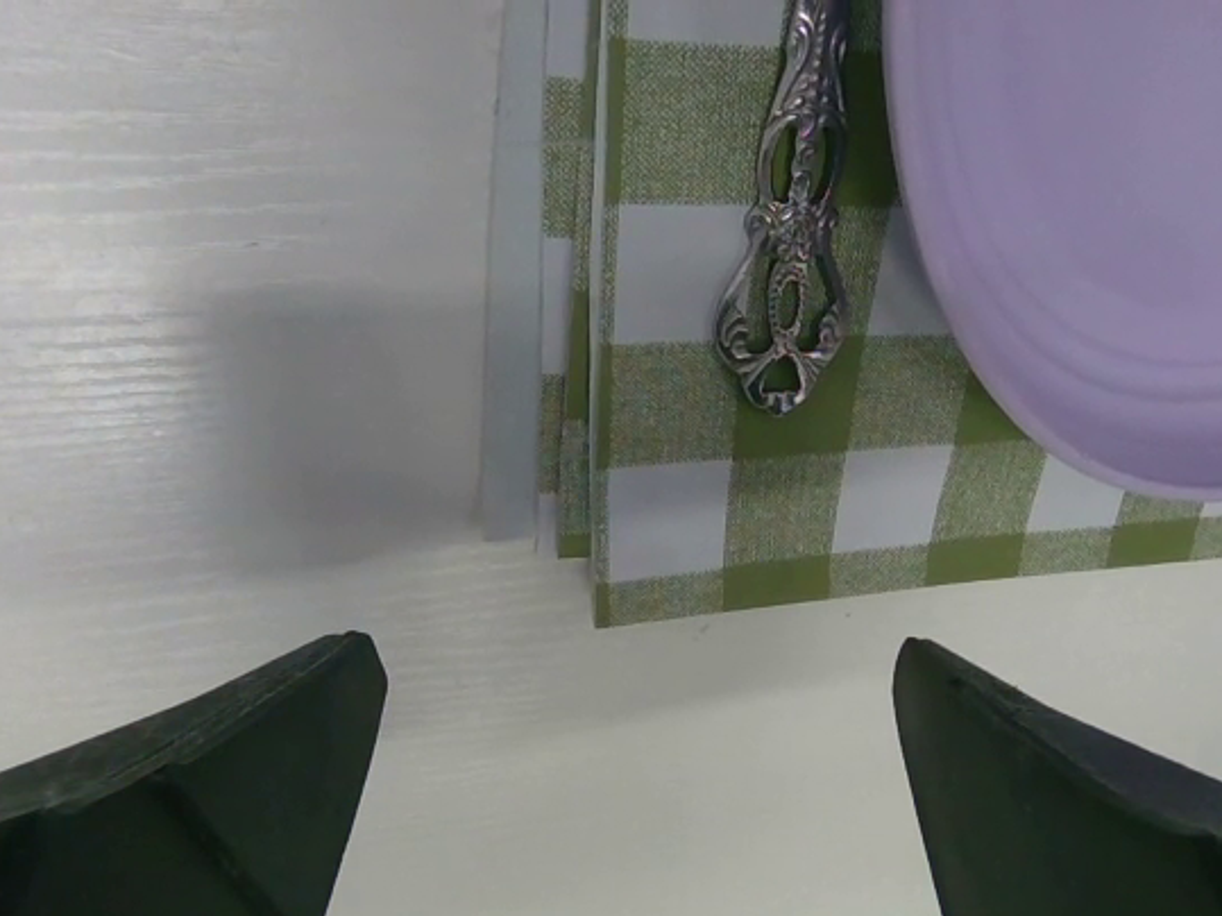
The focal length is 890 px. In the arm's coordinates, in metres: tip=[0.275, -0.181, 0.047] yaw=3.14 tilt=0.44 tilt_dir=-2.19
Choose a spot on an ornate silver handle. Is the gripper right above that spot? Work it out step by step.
Ornate silver handle: pixel (794, 216)
Spot straight below the gripper: (595, 550)
Error right in the image ≈ 0.037 m
Error up in the image ≈ 0.062 m
Image right, in the arm's axes = (cos(yaw), sin(yaw)) = (cos(3.14), sin(3.14)) = (-1.000, 0.002)
Image up, in the arm's axes = (-sin(yaw), cos(yaw)) = (-0.002, -1.000)
Move = error right · image right + error up · image up = 0.037 · (-1.000, 0.002) + 0.062 · (-0.002, -1.000) = (-0.037, -0.062) m
Target = tip + move = (0.275, -0.181) + (-0.037, -0.062) = (0.238, -0.243) m
Length of the move = √((-0.037)² + (-0.062)²) = 0.072 m
Lined up (within 0.02 m)? 0.072 ≥ 0.02, so no
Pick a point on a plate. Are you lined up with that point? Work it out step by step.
Plate: pixel (1141, 180)
Spot straight below the gripper: (595, 550)
Error right in the image ≈ 0.104 m
Error up in the image ≈ 0.067 m
Image right, in the arm's axes = (cos(yaw), sin(yaw)) = (cos(3.14), sin(3.14)) = (-1.000, 0.002)
Image up, in the arm's axes = (-sin(yaw), cos(yaw)) = (-0.002, -1.000)
Move = error right · image right + error up · image up = 0.104 · (-1.000, 0.002) + 0.067 · (-0.002, -1.000) = (-0.104, -0.067) m
Target = tip + move = (0.275, -0.181) + (-0.104, -0.067) = (0.171, -0.248) m
Length of the move = √((-0.104)² + (-0.067)²) = 0.124 m
Lined up (within 0.02 m)? 0.124 ≥ 0.02, so no
